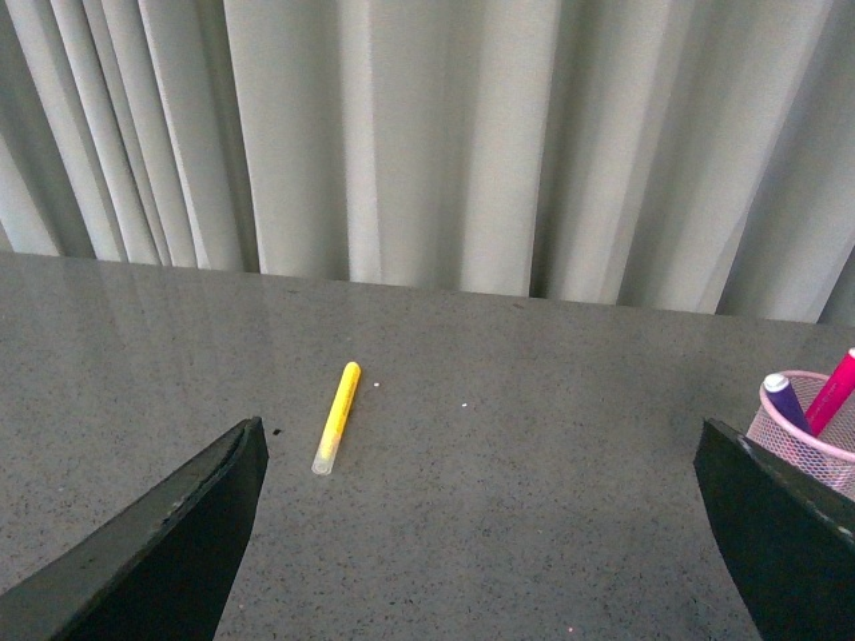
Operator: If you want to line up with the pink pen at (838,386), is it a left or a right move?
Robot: Right
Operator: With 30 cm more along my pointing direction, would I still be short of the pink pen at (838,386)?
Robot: No
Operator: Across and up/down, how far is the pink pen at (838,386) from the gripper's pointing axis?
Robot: 26.3 cm to the right; 13.8 cm down
